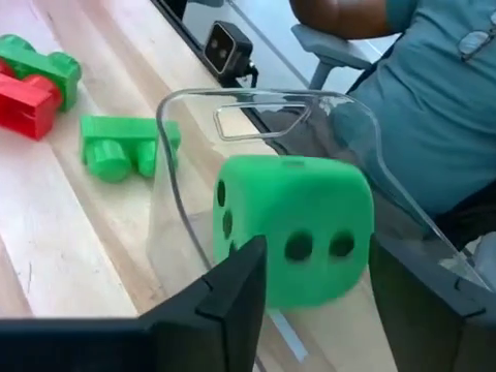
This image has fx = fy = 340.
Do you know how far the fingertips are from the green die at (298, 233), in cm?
3.2 centimetres from the fingertips.
